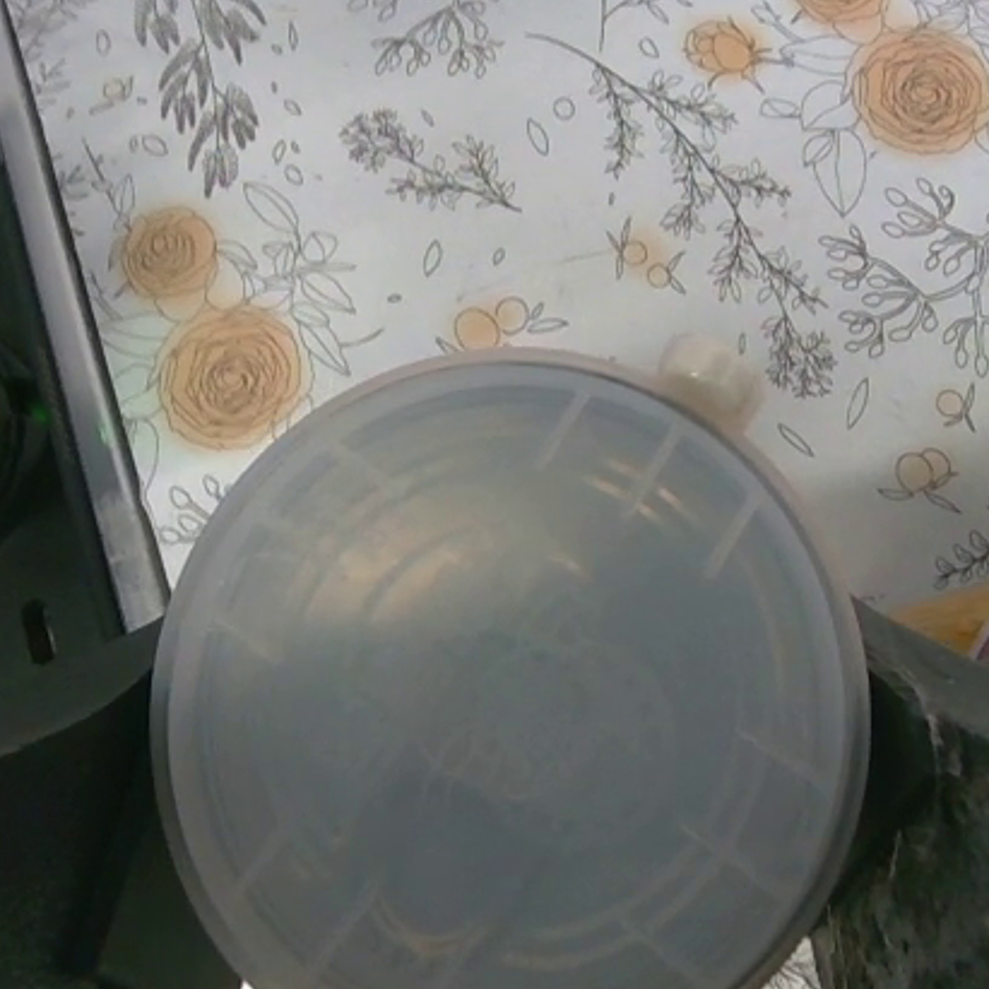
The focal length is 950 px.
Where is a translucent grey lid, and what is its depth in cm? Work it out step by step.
Location: (513, 708)
Opposite edges: (157, 682), (865, 682)
Apparent size = 865 − 157 = 708 px
True size ≈ 6.3 cm
Distance = focal length × true size / apparent size = 950 × 6.3 / 708 = 8.5 cm
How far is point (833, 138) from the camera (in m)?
0.254
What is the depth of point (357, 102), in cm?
26.3
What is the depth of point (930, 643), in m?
0.099
